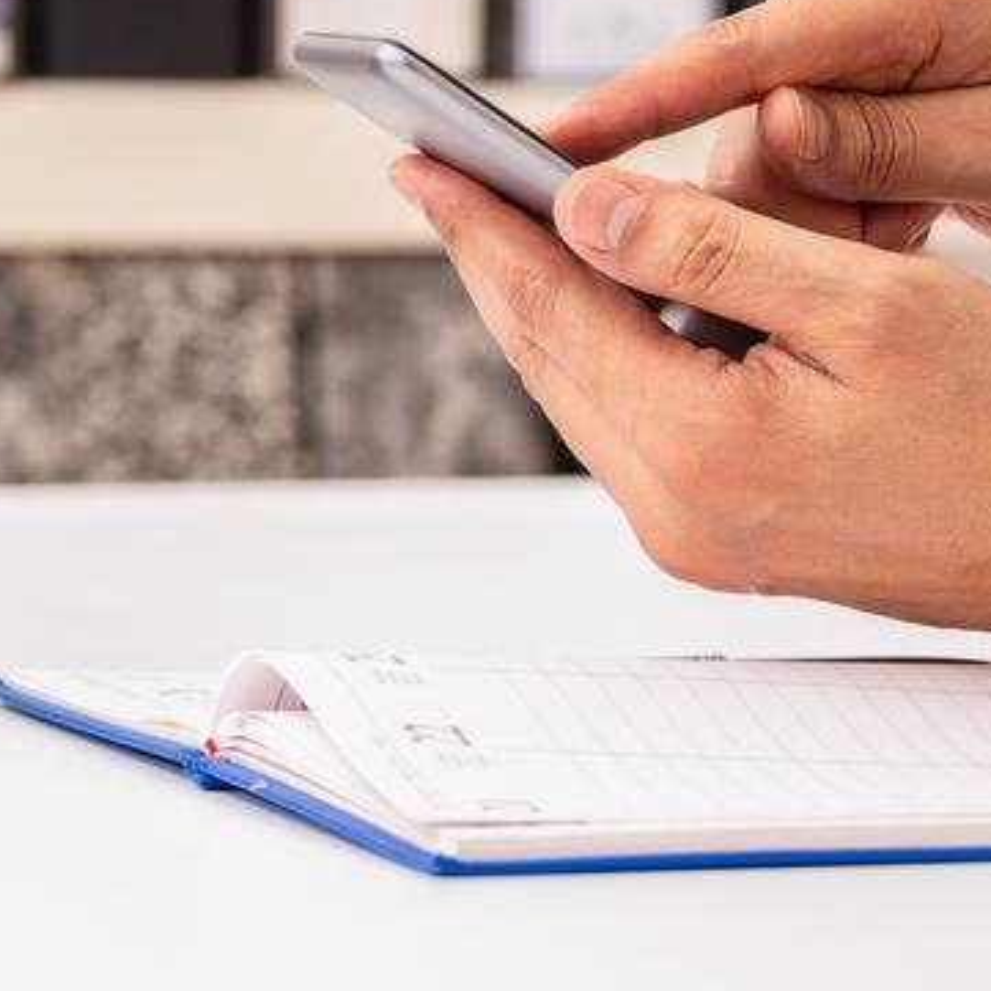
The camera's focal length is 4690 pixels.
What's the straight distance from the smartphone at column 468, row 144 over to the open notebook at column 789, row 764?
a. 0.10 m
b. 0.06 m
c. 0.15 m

c

